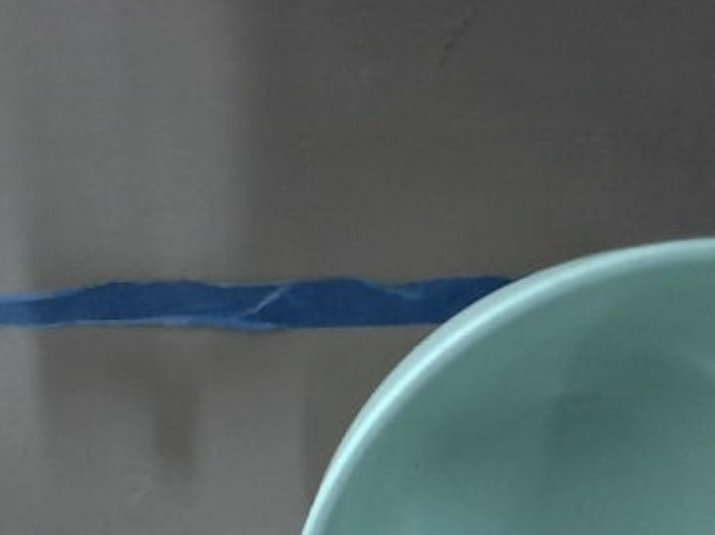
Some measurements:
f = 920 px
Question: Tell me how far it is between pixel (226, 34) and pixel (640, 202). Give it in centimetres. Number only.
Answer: 9.1

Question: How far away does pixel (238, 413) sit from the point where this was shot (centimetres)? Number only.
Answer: 19.2

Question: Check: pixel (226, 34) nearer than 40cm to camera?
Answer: Yes.

